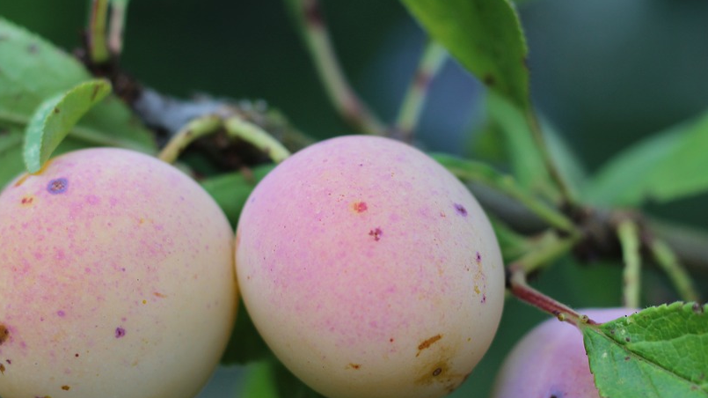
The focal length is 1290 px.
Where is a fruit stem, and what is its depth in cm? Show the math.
Location: (228, 128)
Opposite edges: (171, 136), (289, 151)
Size in the image = sqrt((289 - 171)^2 + (151 - 136)^2) = 119 px
Real size: about 1.4 cm
Depth = focal length * real size / size in the image = 1290 * 1.4 / 119 = 15.2 cm
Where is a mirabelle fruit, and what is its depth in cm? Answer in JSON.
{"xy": [99, 292], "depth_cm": 13.4}
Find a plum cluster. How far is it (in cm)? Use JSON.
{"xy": [177, 272], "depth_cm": 13.7}
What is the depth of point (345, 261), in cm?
13.3
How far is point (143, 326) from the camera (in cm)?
13.6
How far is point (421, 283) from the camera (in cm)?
13.3
